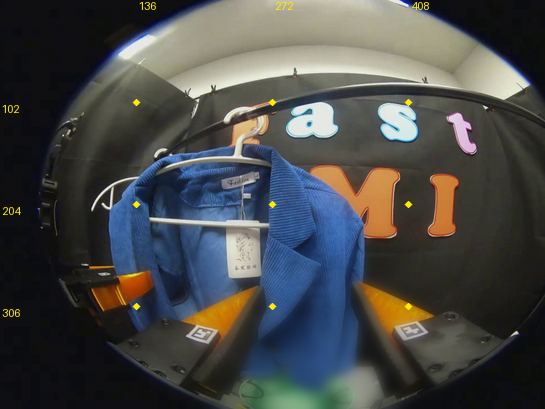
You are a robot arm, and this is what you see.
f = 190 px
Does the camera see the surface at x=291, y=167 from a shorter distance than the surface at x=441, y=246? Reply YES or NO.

YES

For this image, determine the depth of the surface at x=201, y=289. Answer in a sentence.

Along the camera's viewing axis, the surface at x=201, y=289 is 10.2 in out.

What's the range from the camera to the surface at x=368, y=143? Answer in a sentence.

From where the picture was taken, the surface at x=368, y=143 is about 26.8 in away.

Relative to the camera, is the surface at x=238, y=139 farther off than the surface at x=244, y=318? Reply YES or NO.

YES

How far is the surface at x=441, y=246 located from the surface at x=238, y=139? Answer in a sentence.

The real-world distance between the surface at x=441, y=246 and the surface at x=238, y=139 is approximately 35.5 in.

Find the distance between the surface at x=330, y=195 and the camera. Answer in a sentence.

Measured from the camera, the surface at x=330, y=195 is 10.3 in away.

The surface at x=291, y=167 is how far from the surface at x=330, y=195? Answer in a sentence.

The 3D distance between the surface at x=330, y=195 and the surface at x=291, y=167 comes to 3.0 in.

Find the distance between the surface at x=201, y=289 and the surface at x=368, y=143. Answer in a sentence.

Measured in 3D, the distance from the surface at x=201, y=289 to the surface at x=368, y=143 is 32.5 in.

